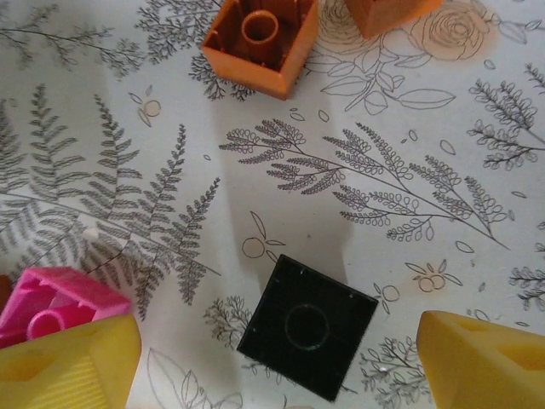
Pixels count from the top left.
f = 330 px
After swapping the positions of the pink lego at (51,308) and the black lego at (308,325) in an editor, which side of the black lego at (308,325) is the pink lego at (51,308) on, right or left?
right

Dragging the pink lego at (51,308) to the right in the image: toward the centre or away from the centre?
toward the centre

